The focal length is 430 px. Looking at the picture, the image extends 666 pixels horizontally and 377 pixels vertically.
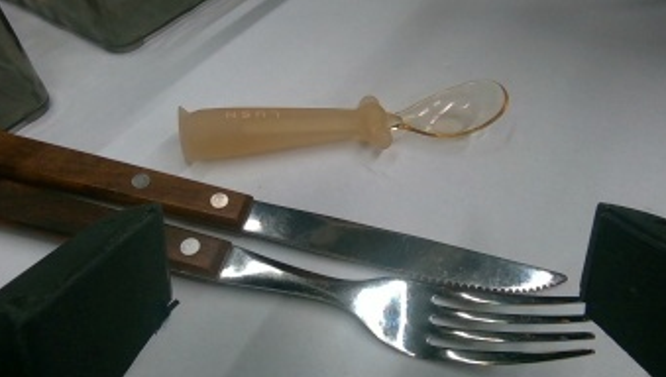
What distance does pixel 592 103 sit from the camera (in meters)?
0.201

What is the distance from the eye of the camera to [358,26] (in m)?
0.224

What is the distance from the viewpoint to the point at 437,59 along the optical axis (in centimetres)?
21.2

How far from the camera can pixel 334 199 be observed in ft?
0.506

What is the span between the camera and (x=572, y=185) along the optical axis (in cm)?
16.8

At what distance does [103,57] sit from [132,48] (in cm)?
1.4

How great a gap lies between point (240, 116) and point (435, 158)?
78mm

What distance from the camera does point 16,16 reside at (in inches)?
8.10

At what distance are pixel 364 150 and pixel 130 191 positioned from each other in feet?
0.282

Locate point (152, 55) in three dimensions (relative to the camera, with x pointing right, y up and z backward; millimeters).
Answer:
(-84, 61, -196)

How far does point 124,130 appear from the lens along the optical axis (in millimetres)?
167

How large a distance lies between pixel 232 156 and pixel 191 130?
17 millimetres

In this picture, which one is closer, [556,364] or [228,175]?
[556,364]

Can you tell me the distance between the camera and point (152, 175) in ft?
0.463

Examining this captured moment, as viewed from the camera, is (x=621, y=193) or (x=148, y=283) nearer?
(x=148, y=283)

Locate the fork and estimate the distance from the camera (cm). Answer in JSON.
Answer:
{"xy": [382, 311], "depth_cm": 12.7}

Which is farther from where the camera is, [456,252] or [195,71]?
[195,71]

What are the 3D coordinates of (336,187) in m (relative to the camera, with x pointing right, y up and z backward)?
(0.001, 0.000, -0.157)
